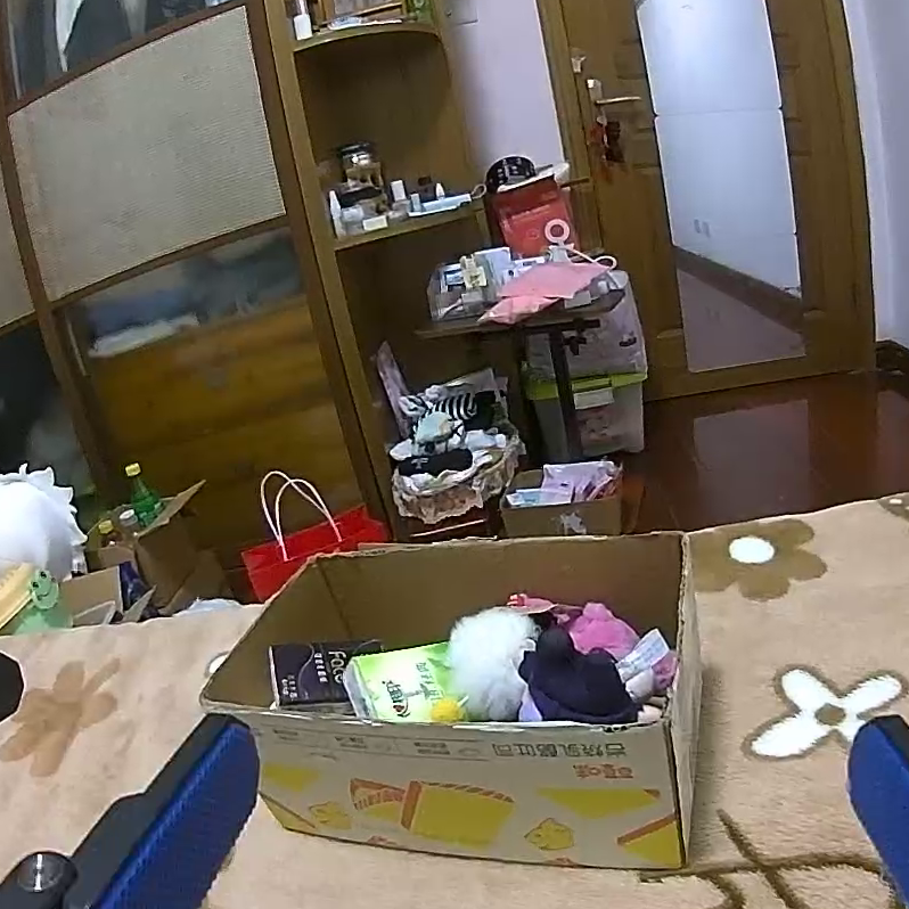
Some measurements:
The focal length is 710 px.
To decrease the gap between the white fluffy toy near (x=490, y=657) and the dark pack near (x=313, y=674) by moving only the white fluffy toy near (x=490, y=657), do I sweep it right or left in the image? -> left
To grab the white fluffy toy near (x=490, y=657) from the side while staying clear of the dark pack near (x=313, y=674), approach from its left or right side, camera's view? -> right
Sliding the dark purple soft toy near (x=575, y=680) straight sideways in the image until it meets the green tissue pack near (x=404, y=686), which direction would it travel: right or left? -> left
